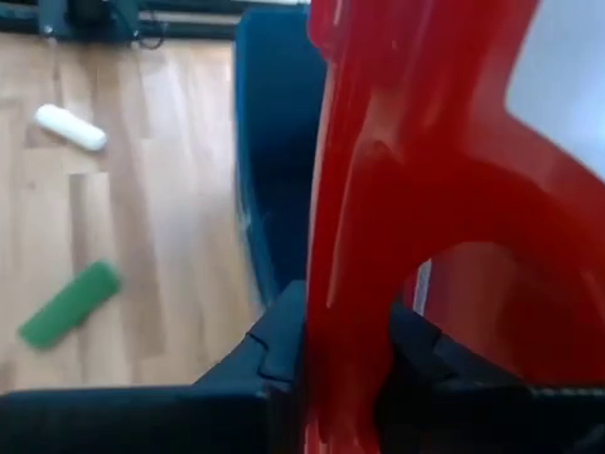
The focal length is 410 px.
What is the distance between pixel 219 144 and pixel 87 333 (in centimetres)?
29.2

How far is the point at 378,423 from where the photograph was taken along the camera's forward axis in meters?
0.080

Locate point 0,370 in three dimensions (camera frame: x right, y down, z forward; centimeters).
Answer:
(-29.6, 14.0, 39.4)

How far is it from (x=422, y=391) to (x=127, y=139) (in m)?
0.550

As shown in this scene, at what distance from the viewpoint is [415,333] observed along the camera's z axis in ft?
0.247

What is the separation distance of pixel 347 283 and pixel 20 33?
0.669m

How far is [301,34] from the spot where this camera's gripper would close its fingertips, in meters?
0.305

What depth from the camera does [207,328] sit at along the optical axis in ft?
1.540

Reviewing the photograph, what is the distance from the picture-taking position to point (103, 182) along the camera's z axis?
1.640 feet

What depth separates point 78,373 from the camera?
1.353ft

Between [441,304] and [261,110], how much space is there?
0.338 m

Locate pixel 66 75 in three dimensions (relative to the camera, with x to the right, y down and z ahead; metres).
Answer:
(-0.317, -0.204, 0.542)

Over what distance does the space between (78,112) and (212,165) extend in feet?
0.601

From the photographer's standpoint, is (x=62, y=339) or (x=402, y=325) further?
(x=62, y=339)

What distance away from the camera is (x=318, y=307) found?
0.253 ft

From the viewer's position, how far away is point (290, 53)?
1.202ft

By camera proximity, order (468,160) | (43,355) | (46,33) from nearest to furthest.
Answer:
(468,160)
(43,355)
(46,33)

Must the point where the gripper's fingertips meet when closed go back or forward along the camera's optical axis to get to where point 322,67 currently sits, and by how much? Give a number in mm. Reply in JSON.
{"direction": "forward", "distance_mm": 286}

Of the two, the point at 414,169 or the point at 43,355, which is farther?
the point at 43,355

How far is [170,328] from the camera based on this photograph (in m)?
0.457

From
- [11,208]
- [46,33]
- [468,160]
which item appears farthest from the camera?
[46,33]

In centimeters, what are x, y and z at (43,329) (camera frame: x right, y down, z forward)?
(-25.6, 10.2, 39.9)

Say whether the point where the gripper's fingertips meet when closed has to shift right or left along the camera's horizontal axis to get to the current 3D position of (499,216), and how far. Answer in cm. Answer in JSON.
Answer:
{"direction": "right", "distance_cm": 2.5}

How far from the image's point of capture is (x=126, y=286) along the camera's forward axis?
18.12 inches

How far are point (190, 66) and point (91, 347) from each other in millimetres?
415

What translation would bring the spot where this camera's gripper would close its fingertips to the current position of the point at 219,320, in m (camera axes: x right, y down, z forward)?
(-0.106, 0.091, 0.368)

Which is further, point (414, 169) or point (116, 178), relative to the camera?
point (116, 178)
